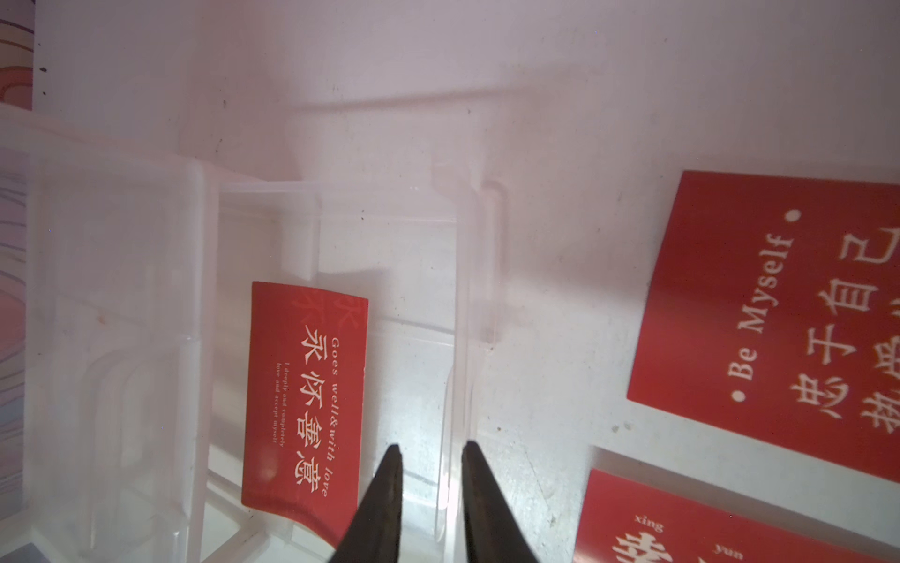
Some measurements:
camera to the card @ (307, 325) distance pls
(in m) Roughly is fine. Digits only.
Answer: 0.19
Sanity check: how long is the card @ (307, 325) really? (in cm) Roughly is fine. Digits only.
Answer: 14
